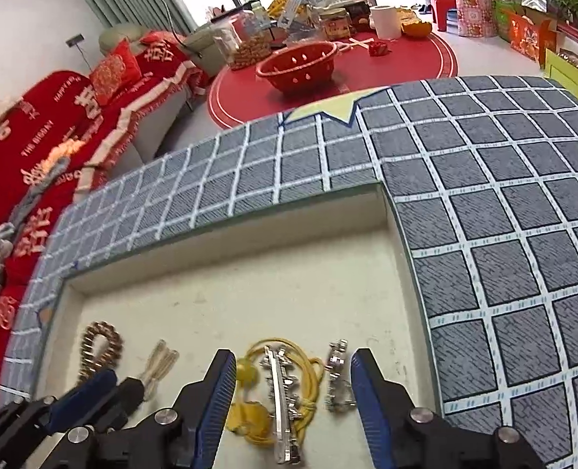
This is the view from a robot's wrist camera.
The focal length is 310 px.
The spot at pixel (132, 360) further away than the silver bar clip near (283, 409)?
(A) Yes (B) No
A

